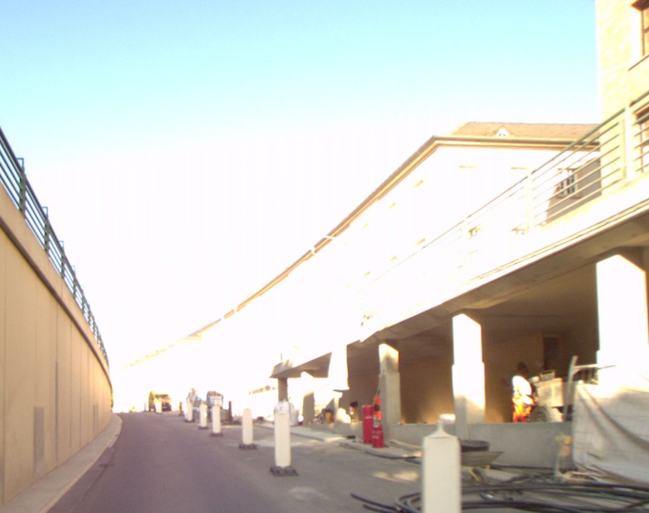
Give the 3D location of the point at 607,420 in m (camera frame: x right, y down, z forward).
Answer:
(3.98, 2.46, 9.06)

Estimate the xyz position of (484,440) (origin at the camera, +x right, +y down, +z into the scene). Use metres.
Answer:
(3.21, 3.83, 12.10)

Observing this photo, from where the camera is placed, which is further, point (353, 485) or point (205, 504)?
point (353, 485)

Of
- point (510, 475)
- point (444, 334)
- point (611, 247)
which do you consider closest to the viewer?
point (611, 247)

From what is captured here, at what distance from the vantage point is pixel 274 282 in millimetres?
62592

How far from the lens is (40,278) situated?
8825 mm

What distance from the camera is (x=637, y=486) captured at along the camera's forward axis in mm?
8283

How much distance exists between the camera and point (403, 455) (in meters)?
14.0

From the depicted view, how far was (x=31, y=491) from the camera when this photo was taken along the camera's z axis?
25.1ft

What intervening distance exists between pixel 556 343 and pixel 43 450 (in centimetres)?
1526

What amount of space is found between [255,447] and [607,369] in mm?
9889

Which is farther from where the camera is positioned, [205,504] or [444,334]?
[444,334]

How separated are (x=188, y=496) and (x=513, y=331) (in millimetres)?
11193

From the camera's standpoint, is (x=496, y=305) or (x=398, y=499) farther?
(x=496, y=305)

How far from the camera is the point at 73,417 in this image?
480 inches

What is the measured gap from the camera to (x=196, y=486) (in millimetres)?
9181

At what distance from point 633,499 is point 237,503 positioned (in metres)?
5.33

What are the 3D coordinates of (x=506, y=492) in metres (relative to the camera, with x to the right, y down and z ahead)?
(2.76, 3.66, 8.96)

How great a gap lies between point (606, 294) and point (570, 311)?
4809 millimetres

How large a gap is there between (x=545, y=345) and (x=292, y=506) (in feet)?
44.4

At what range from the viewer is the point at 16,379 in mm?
7246

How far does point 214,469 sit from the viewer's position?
37.7ft

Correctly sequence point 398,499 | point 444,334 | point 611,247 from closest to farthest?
1. point 398,499
2. point 611,247
3. point 444,334
